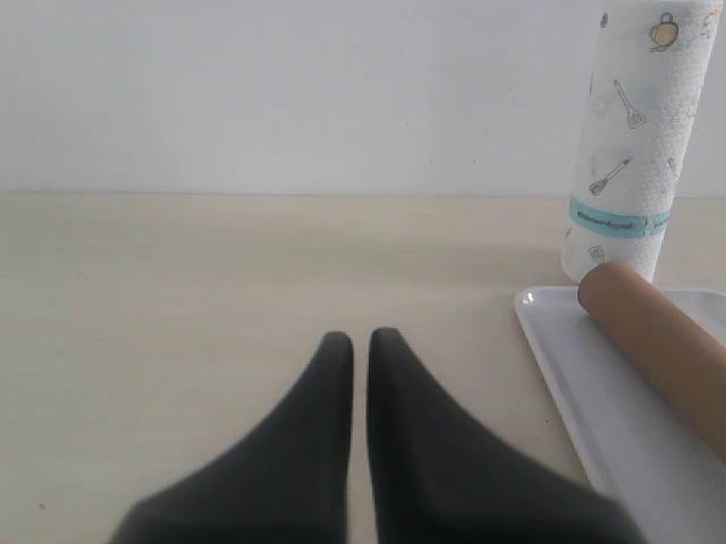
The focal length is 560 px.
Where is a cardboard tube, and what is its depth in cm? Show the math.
Location: (678, 357)
Edge pixels: (646, 377), (701, 327)
Size in the image = sqrt((701 - 646)^2 + (377 - 327)^2) = 74 px
Physical size ≈ 5.0 cm
Depth = focal length * physical size / size in the image = 560 * 5.0 / 74 = 37.8 cm
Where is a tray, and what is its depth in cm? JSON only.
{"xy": [641, 456], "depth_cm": 34.3}
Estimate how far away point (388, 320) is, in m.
0.47
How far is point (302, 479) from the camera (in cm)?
6.2
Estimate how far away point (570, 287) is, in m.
0.50
